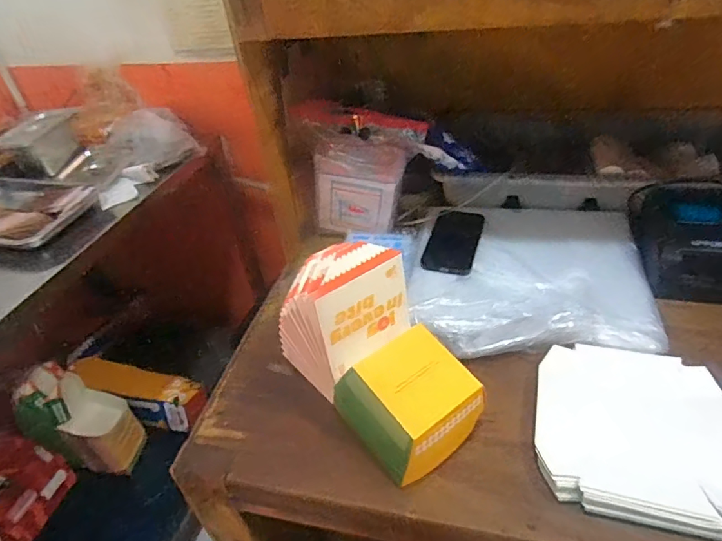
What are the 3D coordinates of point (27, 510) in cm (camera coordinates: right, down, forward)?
(-77.6, 55.9, 113.3)

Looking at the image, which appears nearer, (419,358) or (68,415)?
(419,358)

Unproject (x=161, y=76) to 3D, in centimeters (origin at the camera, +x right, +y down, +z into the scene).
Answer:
(-46.4, -45.1, 113.3)

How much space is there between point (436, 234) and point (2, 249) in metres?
0.72

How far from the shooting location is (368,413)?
458mm

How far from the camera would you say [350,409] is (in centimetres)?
47.9

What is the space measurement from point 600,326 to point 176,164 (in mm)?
838

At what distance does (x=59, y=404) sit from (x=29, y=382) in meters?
0.07

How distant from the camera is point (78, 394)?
1121 mm

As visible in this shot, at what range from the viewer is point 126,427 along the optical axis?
3.933ft

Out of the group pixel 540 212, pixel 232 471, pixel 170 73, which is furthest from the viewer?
pixel 170 73

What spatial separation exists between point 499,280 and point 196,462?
0.45 metres

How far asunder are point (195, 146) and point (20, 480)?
88.5cm

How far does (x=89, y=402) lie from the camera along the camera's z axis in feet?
3.73

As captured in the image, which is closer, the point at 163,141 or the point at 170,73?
the point at 163,141

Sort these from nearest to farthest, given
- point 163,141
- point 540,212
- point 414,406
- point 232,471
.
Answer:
point 414,406 < point 232,471 < point 540,212 < point 163,141

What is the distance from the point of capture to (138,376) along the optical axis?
1229 mm

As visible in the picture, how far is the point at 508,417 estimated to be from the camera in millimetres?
518

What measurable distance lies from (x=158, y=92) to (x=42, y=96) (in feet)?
0.93

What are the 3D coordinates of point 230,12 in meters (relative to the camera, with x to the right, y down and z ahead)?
(-0.146, -0.289, 0.545)

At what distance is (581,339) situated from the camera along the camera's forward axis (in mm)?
571

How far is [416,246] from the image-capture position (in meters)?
0.74

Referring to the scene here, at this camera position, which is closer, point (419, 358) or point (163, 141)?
point (419, 358)
